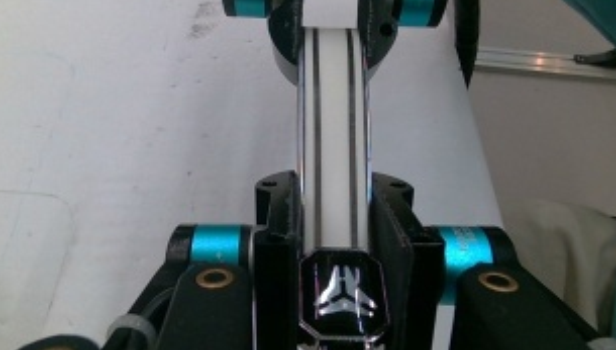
the black emblem cap @ (342, 294) depth from viewpoint = 8.3 centimetres.
farther one between the spot at (93, 290) and the spot at (235, 67) = The spot at (235, 67).
depth reading for the spot at (606, 114) = 113.5 centimetres.
the spot at (413, 282) or the spot at (443, 217) in front = The spot at (413, 282).
the spot at (23, 292) depth (from camera) = 23.6 centimetres.
the spot at (71, 140) depth = 29.7 centimetres.
